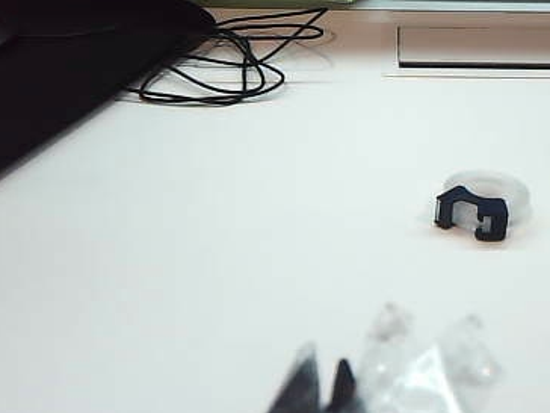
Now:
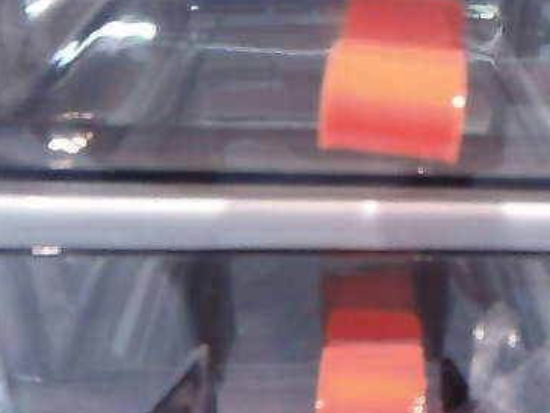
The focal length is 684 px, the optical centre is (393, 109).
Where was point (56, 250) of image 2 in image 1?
out of view
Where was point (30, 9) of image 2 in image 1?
out of view
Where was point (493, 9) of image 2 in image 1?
out of view
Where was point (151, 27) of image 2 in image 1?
out of view
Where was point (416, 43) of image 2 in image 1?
out of view
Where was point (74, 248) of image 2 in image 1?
out of view
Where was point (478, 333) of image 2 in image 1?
out of view
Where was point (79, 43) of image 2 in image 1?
out of view
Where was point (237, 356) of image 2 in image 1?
out of view
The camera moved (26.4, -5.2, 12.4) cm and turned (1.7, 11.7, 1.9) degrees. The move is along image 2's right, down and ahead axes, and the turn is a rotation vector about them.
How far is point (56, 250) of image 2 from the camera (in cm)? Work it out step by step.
Same point in image 1: out of view, so can't triangulate
Depth by eye ≈ 9.8 cm
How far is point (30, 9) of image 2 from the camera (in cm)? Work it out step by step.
Same point in image 1: out of view, so can't triangulate
Depth by eye ≈ 8.8 cm
